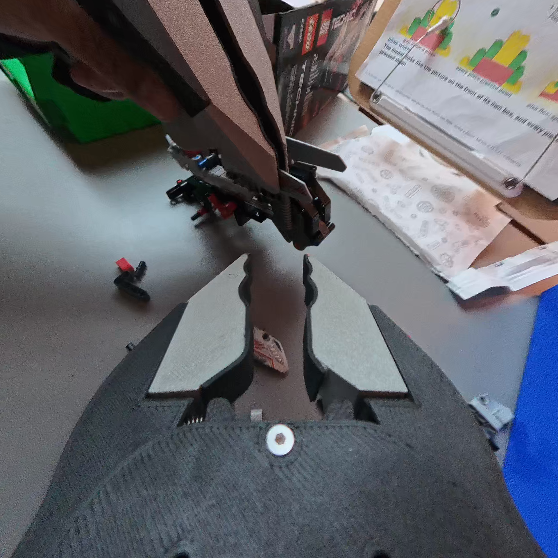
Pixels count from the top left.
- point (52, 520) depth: 4.2 cm
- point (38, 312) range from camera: 18.4 cm
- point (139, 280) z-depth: 21.1 cm
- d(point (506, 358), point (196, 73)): 33.5 cm
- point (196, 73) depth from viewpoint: 9.7 cm
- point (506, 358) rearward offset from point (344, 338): 15.2 cm
